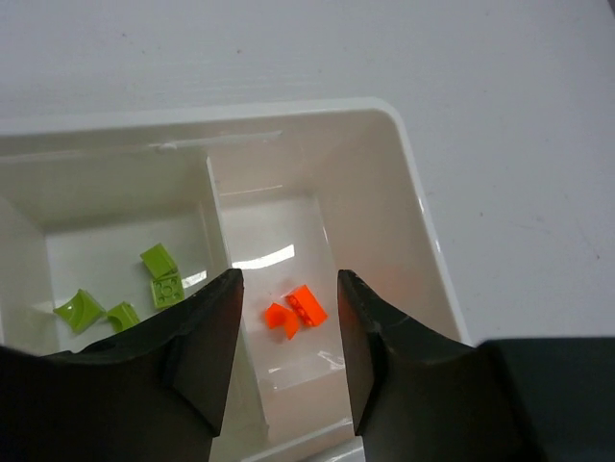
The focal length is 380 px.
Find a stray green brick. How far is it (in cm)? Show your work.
Pixel: (82, 310)
Edge pixels: (66, 322), (93, 299)
Size in the image = √((93 - 66)² + (322 - 299)²) = 35 px
Physical size ≈ 1.7 cm
Depth = focal length · physical size / size in the image = 380 · 1.7 / 35 = 18.5 cm
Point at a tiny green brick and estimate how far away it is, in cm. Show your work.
Pixel: (167, 291)
Edge pixels: (151, 295), (181, 287)
Size in the image = √((181 - 151)² + (295 - 287)²) = 31 px
Physical size ≈ 1.6 cm
Depth = focal length · physical size / size in the image = 380 · 1.6 / 31 = 19.6 cm
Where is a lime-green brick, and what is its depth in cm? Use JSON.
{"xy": [122, 317], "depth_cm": 19.1}
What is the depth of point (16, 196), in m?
0.16
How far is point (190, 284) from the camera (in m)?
0.22
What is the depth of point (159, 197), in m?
0.21
